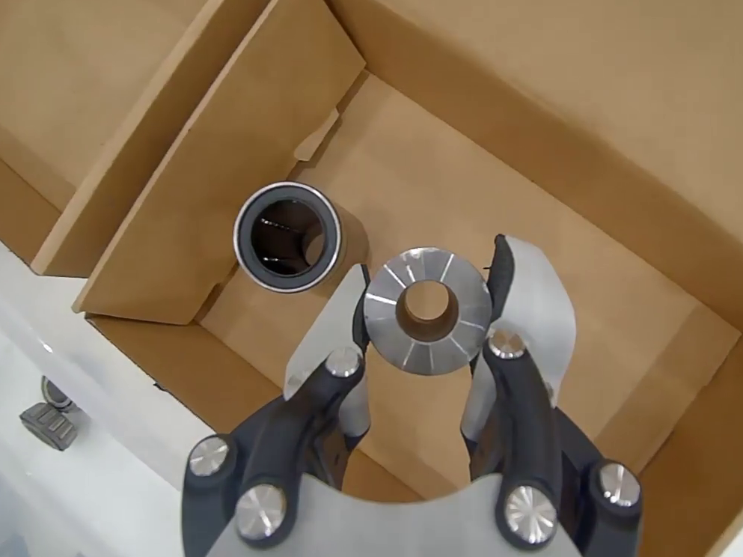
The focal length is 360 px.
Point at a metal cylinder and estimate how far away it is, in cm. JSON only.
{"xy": [295, 241], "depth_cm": 20.2}
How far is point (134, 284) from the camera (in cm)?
18.6
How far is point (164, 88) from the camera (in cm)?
17.2
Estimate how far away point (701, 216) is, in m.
0.145
